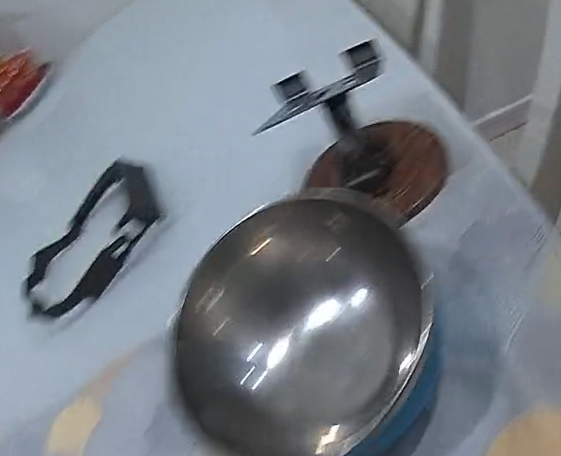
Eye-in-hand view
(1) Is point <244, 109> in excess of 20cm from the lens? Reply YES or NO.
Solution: YES
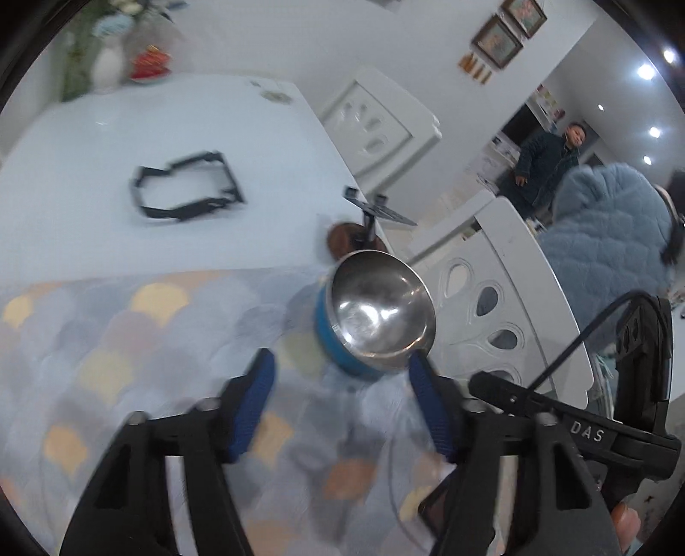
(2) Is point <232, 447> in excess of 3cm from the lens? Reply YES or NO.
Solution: YES
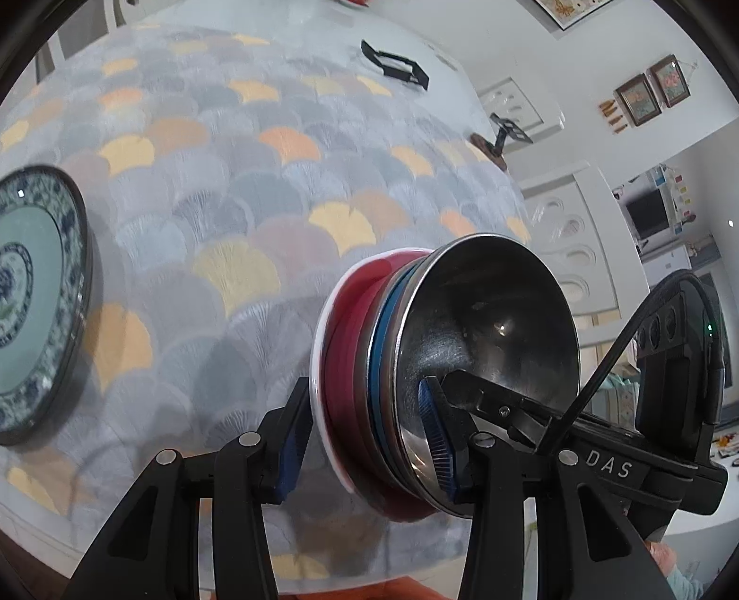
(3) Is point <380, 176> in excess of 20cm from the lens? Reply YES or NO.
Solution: YES
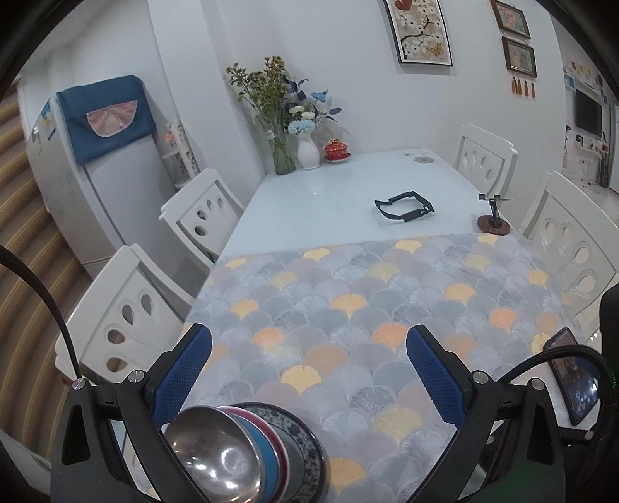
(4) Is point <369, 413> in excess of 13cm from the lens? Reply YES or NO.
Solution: YES
